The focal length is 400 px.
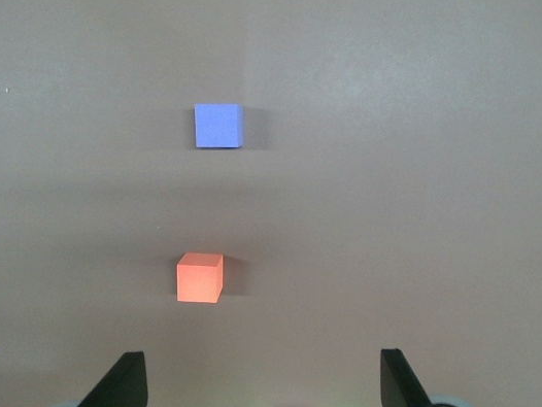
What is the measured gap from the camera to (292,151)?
2.056 feet

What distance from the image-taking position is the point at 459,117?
23.54 inches

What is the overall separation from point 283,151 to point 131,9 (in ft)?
1.010

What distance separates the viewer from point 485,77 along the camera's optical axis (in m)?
0.584

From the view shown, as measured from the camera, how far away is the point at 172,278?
2.239 ft

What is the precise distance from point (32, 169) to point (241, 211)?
1.136 feet

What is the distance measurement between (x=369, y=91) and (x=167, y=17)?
12.61 inches

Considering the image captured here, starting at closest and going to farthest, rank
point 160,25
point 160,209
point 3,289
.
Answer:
point 160,25
point 160,209
point 3,289

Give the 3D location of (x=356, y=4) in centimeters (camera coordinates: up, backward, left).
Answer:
(28.9, -57.8, -12.4)

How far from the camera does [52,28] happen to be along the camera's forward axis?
0.616 meters

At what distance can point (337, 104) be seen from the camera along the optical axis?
1.993 feet

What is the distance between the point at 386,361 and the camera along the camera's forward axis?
15.0 cm

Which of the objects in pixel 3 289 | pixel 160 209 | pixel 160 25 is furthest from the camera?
pixel 3 289

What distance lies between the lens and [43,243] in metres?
0.686

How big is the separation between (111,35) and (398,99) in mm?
442

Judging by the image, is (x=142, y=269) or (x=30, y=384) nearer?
(x=142, y=269)

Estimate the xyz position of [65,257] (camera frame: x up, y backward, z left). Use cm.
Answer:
(-9.1, -68.9, 34.9)

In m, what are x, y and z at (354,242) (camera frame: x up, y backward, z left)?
(-0.064, -0.648, -0.138)

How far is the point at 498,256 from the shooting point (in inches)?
25.01

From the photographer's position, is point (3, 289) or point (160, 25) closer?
point (160, 25)

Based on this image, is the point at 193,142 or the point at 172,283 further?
the point at 172,283

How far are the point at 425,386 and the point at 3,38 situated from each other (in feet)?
2.937

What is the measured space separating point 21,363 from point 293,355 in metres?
0.496
